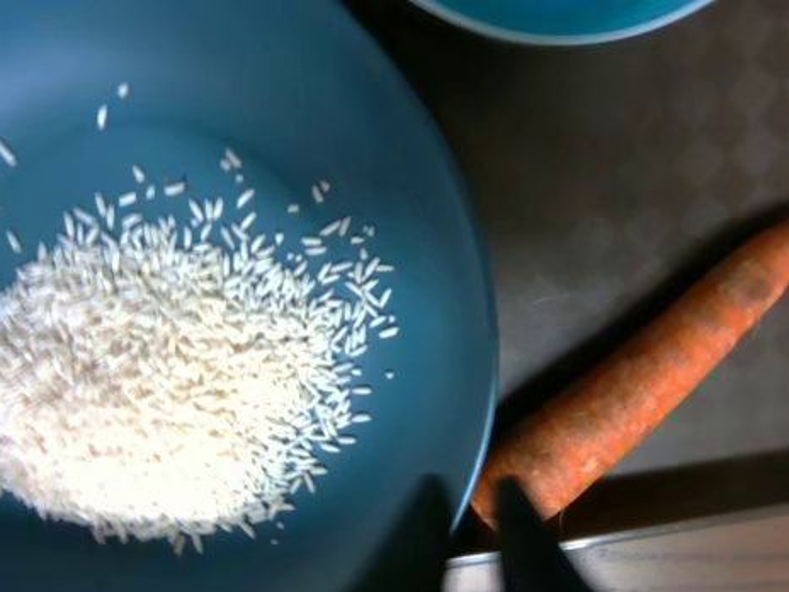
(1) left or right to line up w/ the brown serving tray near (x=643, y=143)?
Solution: right
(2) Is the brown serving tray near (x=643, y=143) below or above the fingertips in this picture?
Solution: above
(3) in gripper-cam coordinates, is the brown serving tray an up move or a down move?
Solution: up
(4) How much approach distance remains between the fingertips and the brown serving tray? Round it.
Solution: 10 centimetres
